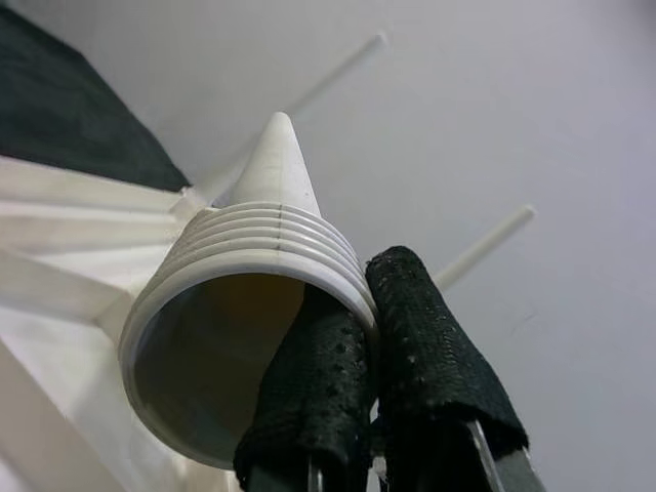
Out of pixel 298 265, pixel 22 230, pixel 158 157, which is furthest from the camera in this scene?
pixel 158 157

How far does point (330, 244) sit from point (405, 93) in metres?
0.825

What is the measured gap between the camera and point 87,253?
0.312 m

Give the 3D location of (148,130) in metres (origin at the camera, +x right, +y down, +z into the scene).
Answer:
(-0.388, -0.232, 0.848)

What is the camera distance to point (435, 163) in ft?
2.737

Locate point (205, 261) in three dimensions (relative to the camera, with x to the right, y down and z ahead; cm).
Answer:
(-2.2, 0.3, 6.8)

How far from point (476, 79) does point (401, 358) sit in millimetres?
877

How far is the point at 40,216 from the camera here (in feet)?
0.925

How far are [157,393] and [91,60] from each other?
3.173 ft

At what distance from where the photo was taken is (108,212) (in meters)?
0.378

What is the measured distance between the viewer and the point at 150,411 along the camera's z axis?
0.080 metres

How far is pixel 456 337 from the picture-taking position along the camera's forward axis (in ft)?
0.209

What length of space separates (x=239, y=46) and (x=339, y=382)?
2.989 feet

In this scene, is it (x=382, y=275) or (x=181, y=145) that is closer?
(x=382, y=275)

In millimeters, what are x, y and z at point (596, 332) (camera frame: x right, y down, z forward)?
(517, 178, 833)

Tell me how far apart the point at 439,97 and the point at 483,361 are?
2.773ft

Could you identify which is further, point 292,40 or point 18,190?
point 292,40

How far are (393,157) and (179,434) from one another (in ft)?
2.620

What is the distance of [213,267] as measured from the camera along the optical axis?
0.221ft

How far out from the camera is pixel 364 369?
0.060 meters

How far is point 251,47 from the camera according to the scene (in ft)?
2.763

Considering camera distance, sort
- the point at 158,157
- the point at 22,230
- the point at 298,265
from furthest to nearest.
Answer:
1. the point at 158,157
2. the point at 22,230
3. the point at 298,265

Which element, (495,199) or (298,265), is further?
(495,199)
